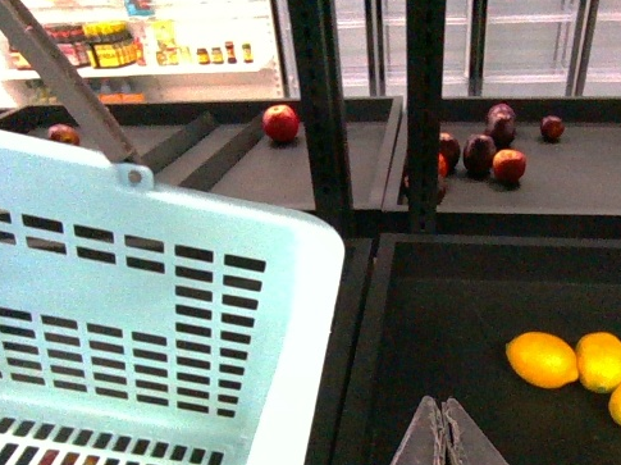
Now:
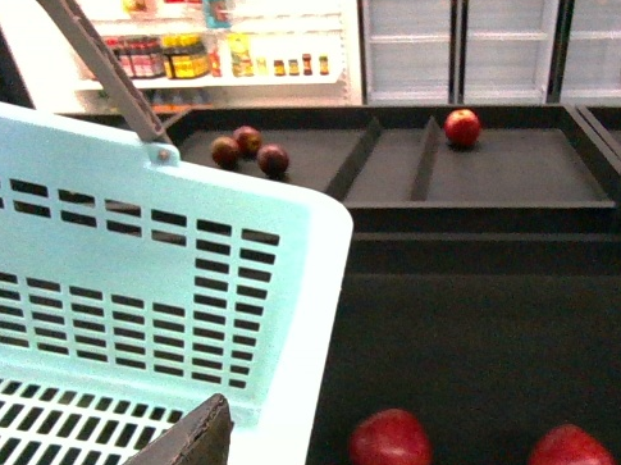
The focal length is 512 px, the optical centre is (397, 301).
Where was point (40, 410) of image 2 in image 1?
[14, 447]
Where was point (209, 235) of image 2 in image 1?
[189, 261]
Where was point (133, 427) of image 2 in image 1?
[115, 462]
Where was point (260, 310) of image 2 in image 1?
[247, 339]
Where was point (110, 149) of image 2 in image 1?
[76, 171]
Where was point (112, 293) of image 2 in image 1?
[87, 323]
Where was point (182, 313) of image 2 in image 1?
[164, 342]
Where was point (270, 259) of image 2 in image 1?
[256, 285]
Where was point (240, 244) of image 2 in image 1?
[223, 270]
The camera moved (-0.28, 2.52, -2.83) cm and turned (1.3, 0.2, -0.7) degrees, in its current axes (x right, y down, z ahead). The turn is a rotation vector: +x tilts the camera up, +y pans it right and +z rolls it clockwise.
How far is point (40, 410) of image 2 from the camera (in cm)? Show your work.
In image 1: (14, 447)
Lens distortion: small
With the camera's turn undone = (14, 447) rotated by (-1.3, -0.2, 0.7) degrees = (7, 455)
Parallax in y = 455 - 410 = 45 px
Pixels from centre = 455 - 301 = 154 px
Depth = (focal length × move down - pixels from centre × move ahead) / parallax = (512 × 2.52 - 154 × (-2.83)) / 45 = (1290.24 - (-435.82)) / 45 = 1726.06 / 45 = 38.4 cm
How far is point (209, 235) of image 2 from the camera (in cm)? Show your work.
In image 1: (189, 261)
Lens distortion: small
With the camera's turn undone = (189, 261) rotated by (-1.3, -0.2, 0.7) degrees = (188, 270)
Parallax in y = 270 - 235 = 35 px
Pixels from centre = 270 - 301 = -31 px
Depth = (focal length × move down - pixels from centre × move ahead) / parallax = (512 × 2.52 - (-31) × (-2.83)) / 35 = (1290.24 - 87.73) / 35 = 1202.51 / 35 = 34.4 cm
